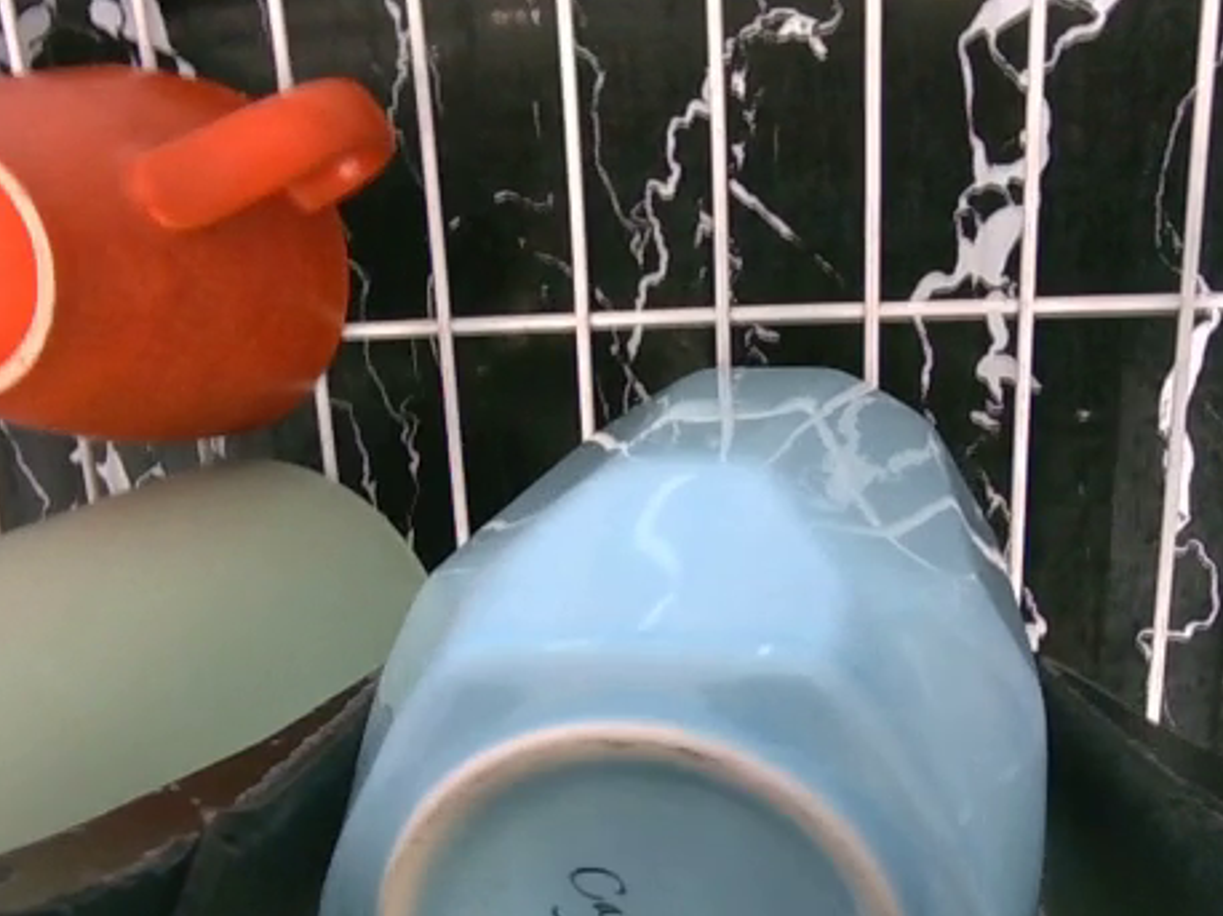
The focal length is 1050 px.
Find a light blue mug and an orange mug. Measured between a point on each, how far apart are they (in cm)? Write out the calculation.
Light blue mug: at (700, 805), depth: about 8.1 cm
Orange mug: at (100, 257), depth: about 14.5 cm
Gap across the image: about 10.6 cm
Depth gap = 14.5 - 8.1 = 6.4 cm
Distance = sqrt(gap across the image^2 + depth gap^2) = sqrt(10.6^2 + 6.4^2) = 12.4 cm
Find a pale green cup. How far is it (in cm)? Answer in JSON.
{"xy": [113, 658], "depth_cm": 13.9}
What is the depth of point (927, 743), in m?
0.089
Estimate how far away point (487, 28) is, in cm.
22.1
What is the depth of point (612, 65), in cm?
21.9
